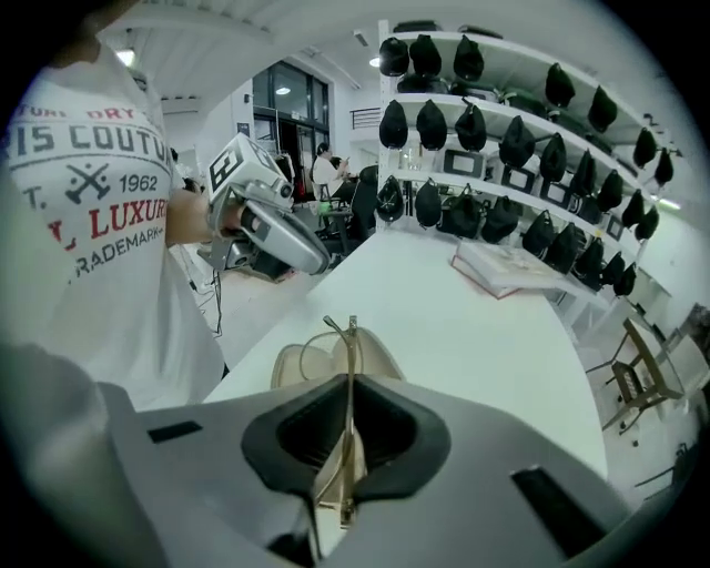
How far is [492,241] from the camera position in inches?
29.40

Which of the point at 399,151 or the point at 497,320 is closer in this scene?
the point at 497,320

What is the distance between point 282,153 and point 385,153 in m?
4.104

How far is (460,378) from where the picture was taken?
0.192 metres

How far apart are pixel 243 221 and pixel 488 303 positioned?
17.91 inches

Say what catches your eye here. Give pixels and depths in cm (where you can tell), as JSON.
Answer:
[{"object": "case", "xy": [291, 365]}, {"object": "book", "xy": [499, 272], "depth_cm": 29.2}]

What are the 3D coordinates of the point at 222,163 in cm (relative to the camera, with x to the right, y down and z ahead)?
(-16.2, -15.3, 14.2)

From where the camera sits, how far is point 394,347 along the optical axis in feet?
0.782

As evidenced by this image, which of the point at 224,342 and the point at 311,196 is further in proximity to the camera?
the point at 311,196

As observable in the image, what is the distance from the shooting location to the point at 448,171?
0.787 m

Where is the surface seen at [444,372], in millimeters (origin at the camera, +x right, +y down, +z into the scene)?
(121, 113, 203)

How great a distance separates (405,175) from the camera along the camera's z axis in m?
0.786

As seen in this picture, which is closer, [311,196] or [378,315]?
[378,315]

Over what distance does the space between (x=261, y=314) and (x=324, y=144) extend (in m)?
2.216

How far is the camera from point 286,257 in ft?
0.524

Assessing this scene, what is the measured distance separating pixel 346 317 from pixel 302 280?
5.296 ft

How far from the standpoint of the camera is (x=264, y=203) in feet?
0.549

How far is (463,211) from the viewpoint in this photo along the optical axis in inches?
28.60
